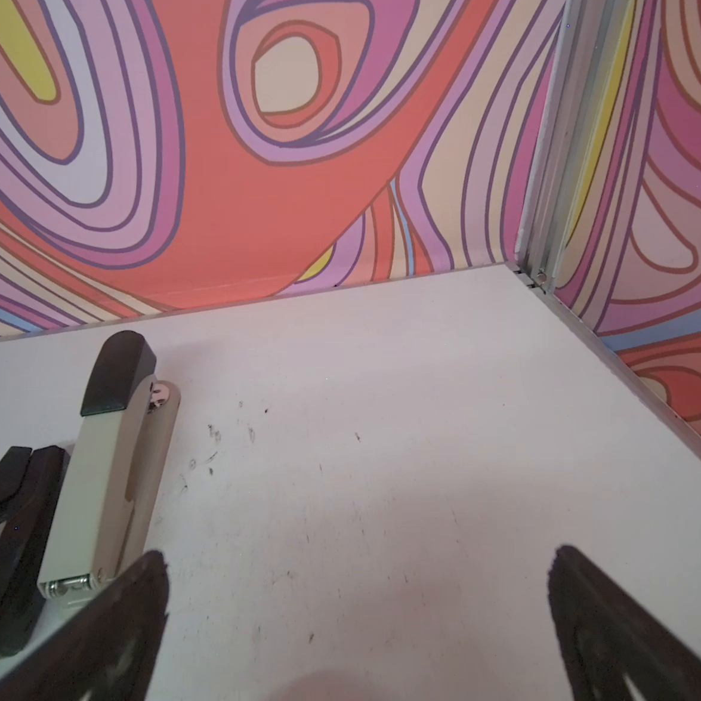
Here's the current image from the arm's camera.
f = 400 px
What direction, left or right, puts the gripper in line with the stapler at (129,406)? Left
Estimate depth: the stapler at (129,406). Use inches. Round it. 9 inches
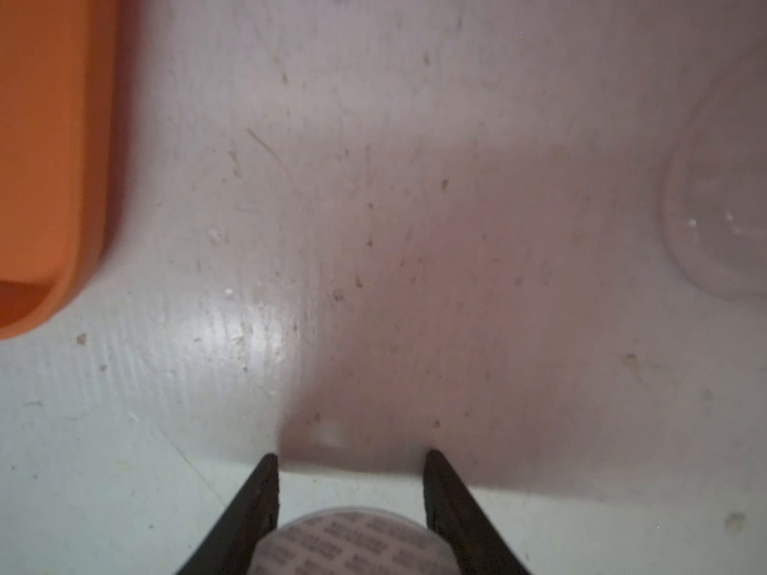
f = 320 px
What direction, left or right, puts the gripper in line with the orange tray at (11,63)? Left
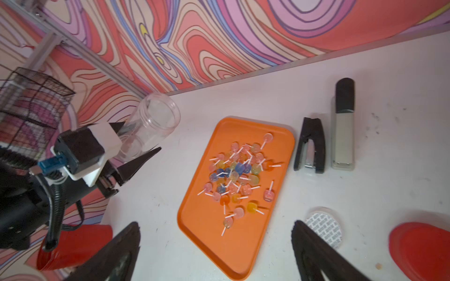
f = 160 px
What direction, left or right, puts the gripper in line with the orange tray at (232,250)? Right
